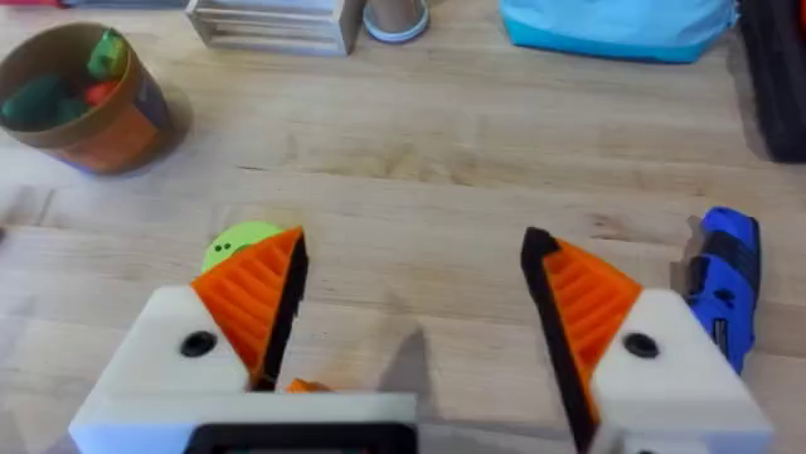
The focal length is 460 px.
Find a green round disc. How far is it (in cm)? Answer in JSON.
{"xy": [242, 228], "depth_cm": 44.5}
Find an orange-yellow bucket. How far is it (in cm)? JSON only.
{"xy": [113, 139], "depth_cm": 44.8}
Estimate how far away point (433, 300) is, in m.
0.423
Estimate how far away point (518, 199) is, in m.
0.460
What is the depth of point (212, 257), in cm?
43.4
